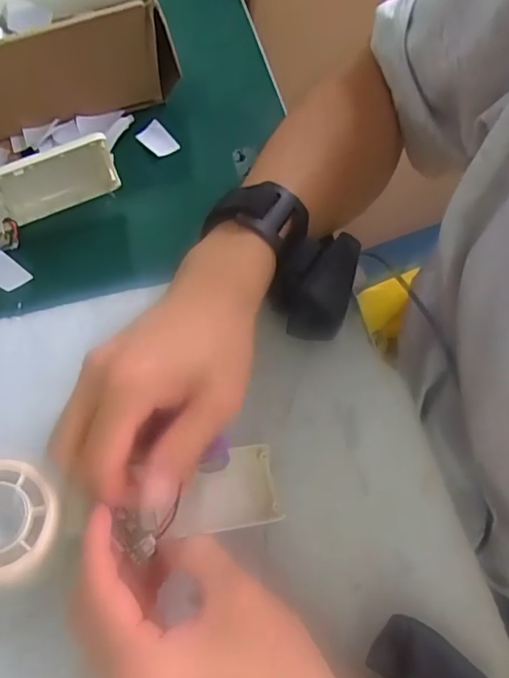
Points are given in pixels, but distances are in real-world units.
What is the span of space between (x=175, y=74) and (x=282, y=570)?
35.6 cm

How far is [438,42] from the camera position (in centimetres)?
31.3

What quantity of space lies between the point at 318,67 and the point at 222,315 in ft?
1.979

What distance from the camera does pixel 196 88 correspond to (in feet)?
1.378

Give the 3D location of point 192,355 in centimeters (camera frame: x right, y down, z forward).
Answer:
(-2.9, 0.9, 23.2)

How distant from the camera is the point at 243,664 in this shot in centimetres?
17.4

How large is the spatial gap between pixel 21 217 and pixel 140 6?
0.154 metres

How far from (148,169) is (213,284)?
0.545 ft

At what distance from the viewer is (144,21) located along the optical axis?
0.361 m

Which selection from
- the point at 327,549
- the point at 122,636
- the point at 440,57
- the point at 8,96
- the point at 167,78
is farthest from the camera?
the point at 167,78

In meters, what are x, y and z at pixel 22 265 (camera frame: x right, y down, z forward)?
(-0.160, -0.048, 0.346)

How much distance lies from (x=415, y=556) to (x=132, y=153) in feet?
1.091

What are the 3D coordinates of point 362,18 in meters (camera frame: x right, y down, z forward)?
(0.130, -0.395, 0.725)

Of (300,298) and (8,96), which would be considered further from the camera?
(8,96)

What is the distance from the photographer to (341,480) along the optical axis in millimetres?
285

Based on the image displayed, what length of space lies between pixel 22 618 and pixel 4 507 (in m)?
0.069

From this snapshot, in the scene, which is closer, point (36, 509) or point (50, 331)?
point (36, 509)

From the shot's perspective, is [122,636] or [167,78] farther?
[167,78]

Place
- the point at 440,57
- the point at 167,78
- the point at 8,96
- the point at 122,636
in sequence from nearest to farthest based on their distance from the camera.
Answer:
1. the point at 122,636
2. the point at 440,57
3. the point at 8,96
4. the point at 167,78

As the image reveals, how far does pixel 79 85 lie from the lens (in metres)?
0.377

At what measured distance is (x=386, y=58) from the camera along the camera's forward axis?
34.2 cm

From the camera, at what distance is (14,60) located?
34.4 centimetres

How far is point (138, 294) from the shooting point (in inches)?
13.07
